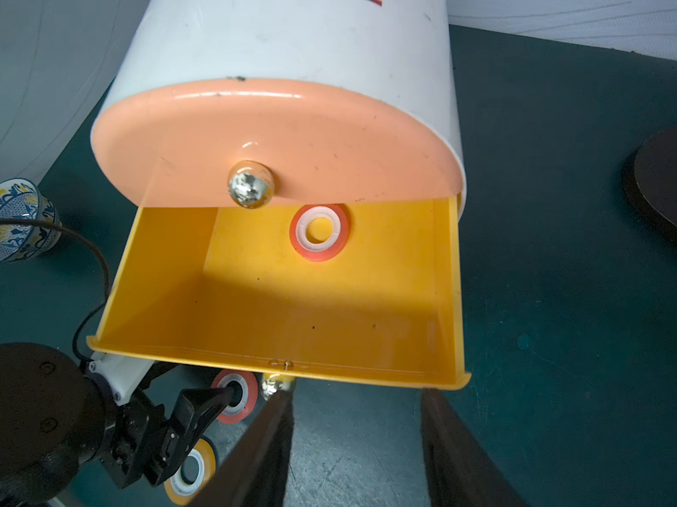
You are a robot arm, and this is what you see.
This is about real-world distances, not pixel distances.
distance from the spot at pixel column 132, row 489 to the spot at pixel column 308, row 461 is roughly one hundred ninety-nine millimetres
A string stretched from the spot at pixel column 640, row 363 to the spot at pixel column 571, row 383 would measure sixty-six millimetres.
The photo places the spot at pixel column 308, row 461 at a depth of two hundred ninety-four millimetres.
